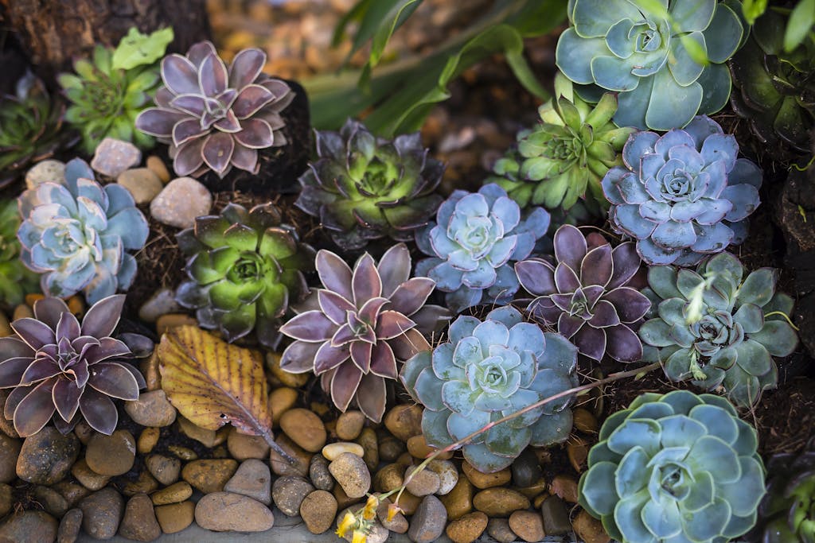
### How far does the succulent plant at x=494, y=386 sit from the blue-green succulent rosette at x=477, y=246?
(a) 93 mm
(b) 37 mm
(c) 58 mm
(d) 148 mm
a

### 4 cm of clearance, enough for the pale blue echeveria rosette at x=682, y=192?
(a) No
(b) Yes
a

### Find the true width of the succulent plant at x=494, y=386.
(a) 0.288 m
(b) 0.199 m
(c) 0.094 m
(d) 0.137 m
c

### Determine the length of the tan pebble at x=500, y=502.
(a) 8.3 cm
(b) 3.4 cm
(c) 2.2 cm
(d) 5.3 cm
b

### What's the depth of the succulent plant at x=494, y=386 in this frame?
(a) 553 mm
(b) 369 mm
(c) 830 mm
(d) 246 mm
a

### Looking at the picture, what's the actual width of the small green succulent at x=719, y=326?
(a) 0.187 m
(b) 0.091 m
b

